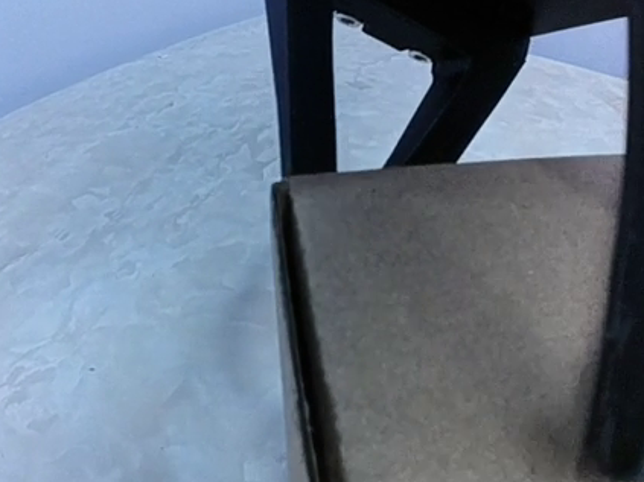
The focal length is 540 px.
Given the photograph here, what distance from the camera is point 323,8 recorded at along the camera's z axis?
96 millimetres

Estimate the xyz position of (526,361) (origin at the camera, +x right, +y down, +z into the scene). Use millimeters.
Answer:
(25, 14, 61)

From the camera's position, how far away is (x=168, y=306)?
20.7cm

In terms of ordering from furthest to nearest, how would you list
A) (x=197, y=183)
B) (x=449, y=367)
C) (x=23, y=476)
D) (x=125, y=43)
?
(x=125, y=43) > (x=197, y=183) > (x=23, y=476) > (x=449, y=367)

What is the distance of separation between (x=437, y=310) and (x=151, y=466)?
0.122m

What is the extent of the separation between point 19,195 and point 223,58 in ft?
0.806

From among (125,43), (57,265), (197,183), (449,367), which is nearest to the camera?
(449,367)

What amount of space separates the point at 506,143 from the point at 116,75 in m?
0.340

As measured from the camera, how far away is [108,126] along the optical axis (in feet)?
1.159

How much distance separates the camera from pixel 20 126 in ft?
1.212

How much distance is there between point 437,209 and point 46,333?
0.176 m

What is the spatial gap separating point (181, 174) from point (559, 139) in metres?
0.233

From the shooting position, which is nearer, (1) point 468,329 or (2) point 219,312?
(1) point 468,329

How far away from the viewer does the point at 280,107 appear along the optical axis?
3.95 inches

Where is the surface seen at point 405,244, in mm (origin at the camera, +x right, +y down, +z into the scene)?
(12, 0, 75)

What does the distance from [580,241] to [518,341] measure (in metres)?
0.023

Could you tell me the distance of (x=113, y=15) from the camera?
46.6cm

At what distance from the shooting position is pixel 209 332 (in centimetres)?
19.5

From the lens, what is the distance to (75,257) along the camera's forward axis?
0.766ft

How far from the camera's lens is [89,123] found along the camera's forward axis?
0.361 metres

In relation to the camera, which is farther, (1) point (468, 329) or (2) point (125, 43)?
(2) point (125, 43)

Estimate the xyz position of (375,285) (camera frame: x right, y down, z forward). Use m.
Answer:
(0.007, 0.006, 0.070)
